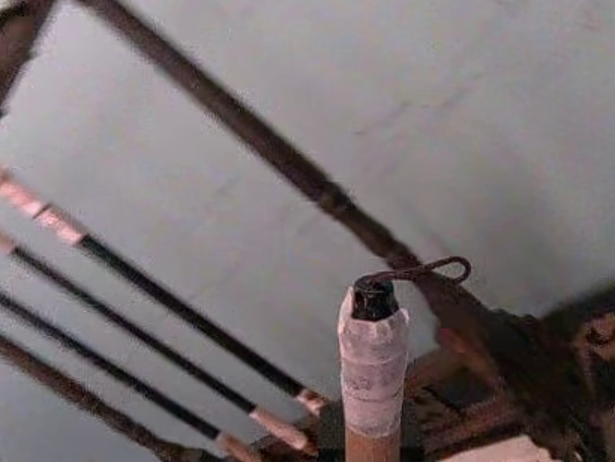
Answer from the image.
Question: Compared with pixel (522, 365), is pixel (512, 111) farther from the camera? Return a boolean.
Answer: true

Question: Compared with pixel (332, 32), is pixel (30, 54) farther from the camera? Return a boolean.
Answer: false

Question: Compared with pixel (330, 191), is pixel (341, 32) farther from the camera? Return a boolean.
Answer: true

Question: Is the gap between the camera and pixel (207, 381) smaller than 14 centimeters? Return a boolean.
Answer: false

